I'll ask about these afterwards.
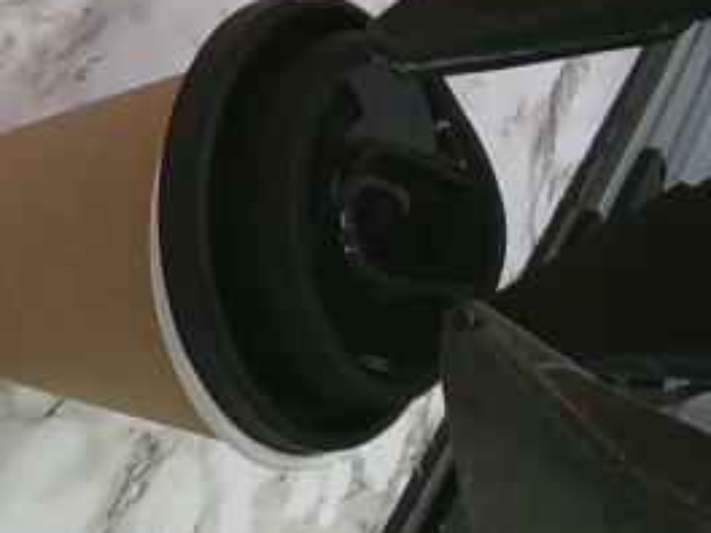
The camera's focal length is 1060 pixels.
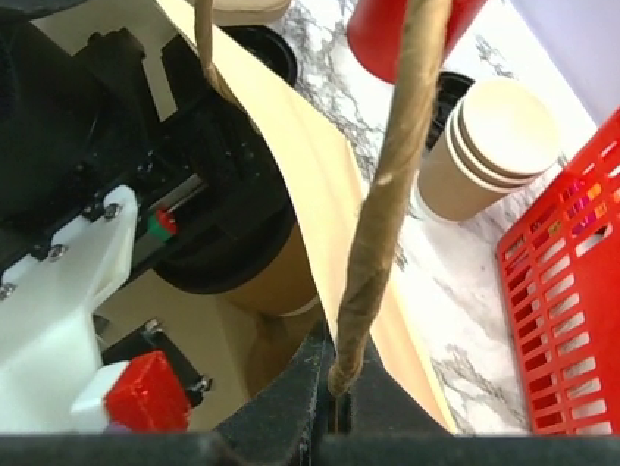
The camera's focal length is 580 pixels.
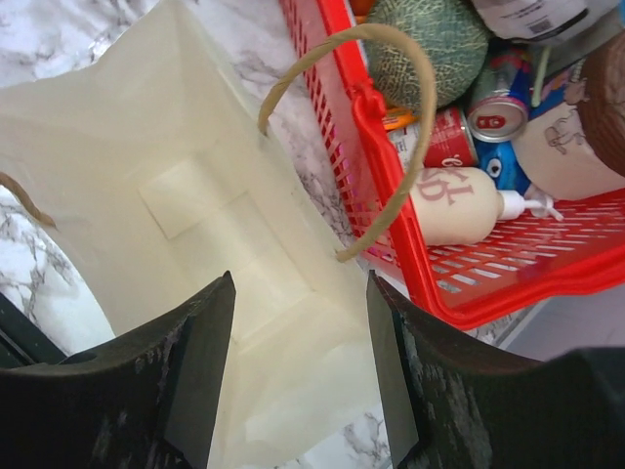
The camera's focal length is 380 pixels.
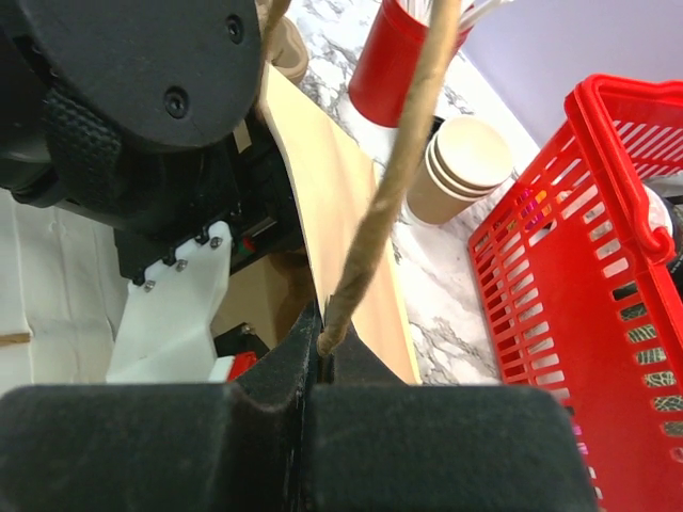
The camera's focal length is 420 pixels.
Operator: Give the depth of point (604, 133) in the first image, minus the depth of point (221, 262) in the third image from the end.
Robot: 0.342 m
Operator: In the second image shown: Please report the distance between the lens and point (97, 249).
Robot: Around 0.160 m
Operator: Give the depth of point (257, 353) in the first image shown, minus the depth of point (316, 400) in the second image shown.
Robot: 0.089 m
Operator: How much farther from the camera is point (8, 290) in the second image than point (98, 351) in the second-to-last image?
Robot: 0.088 m
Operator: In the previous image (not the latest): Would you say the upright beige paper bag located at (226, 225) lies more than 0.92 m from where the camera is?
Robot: No
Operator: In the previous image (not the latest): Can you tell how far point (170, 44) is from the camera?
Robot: Around 0.198 m
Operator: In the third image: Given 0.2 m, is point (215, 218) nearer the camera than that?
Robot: No
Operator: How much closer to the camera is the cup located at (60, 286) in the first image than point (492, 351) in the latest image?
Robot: 0.279 m
